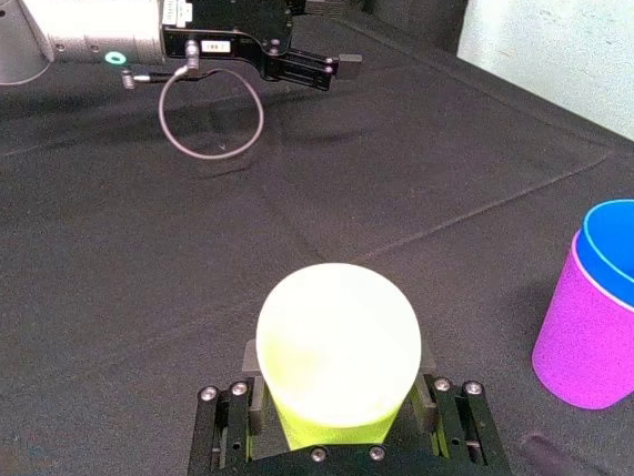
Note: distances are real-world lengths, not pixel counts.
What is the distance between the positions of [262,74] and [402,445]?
0.897ft

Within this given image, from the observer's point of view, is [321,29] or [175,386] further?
[321,29]

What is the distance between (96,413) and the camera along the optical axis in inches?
8.46

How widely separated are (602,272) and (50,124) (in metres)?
0.479

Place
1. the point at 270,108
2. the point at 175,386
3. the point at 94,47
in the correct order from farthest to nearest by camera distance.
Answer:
the point at 270,108, the point at 94,47, the point at 175,386

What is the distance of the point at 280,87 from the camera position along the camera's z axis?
0.509m

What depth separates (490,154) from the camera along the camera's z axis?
405 mm

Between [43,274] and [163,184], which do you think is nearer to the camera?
[43,274]

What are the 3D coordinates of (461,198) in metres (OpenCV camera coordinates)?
(0.116, -0.032, 0.355)

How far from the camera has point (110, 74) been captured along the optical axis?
0.528 metres

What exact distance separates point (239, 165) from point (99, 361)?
20.4 cm

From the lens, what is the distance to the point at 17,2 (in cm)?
28.7

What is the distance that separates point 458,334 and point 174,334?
6.48 inches

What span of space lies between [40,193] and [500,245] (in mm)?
360

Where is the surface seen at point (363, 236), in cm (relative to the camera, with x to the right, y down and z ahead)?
(3.4, -0.1, 31.8)

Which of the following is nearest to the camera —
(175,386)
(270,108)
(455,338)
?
(175,386)

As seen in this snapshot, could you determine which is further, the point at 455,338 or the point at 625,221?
the point at 455,338

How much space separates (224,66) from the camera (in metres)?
0.552

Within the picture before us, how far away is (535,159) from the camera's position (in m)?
0.399

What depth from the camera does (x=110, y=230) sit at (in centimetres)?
31.8

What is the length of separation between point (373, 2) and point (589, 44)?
1.221 feet

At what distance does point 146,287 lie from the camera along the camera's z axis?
27.7 cm

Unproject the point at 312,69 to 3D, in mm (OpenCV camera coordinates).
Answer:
(-3, -125, 325)
